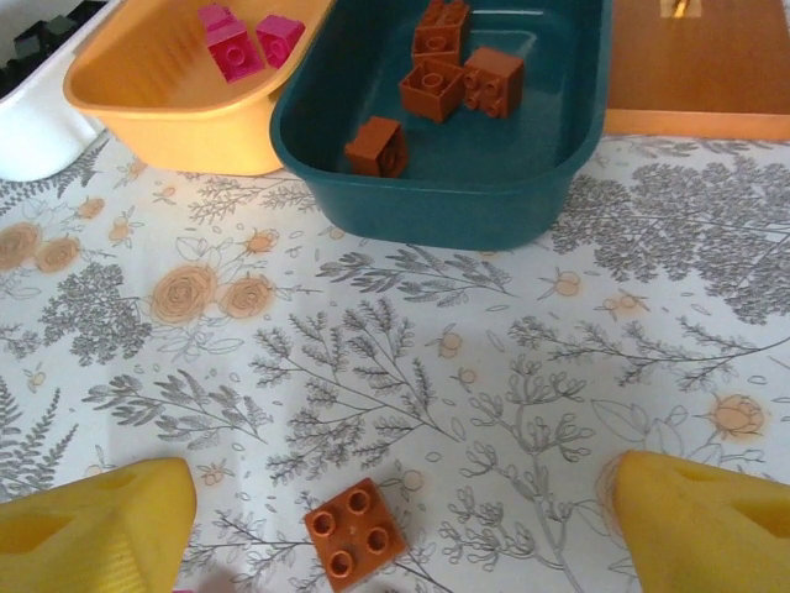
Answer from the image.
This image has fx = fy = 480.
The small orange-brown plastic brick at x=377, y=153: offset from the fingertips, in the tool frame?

1.2 cm left, 3.0 cm up, 20.9 cm forward

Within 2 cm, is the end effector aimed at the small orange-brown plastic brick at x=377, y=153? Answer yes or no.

no

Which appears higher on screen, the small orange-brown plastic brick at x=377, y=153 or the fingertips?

the small orange-brown plastic brick at x=377, y=153

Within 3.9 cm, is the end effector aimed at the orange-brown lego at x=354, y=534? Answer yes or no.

no

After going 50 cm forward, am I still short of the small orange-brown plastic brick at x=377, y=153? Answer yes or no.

no

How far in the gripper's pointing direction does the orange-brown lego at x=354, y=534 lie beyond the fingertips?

6.2 cm

